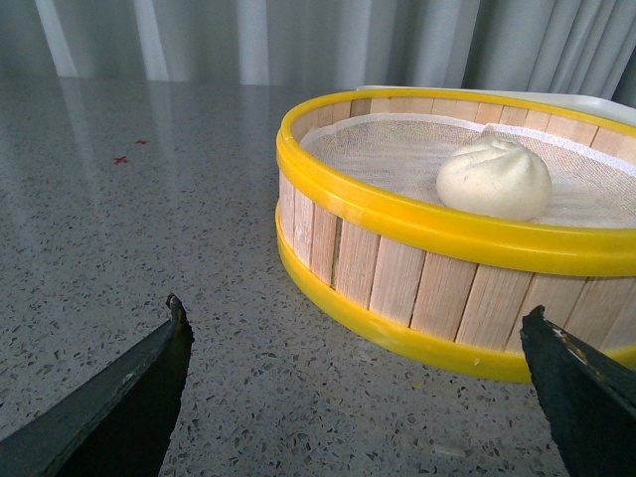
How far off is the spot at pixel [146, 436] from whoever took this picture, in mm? 78 mm.
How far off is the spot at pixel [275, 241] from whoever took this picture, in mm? 238 mm.
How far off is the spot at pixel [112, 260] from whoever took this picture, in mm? 213 mm.
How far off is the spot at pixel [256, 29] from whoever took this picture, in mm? 592 mm.
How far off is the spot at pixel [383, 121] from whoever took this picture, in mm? 308 mm.
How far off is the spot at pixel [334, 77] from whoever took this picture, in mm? 652 mm.
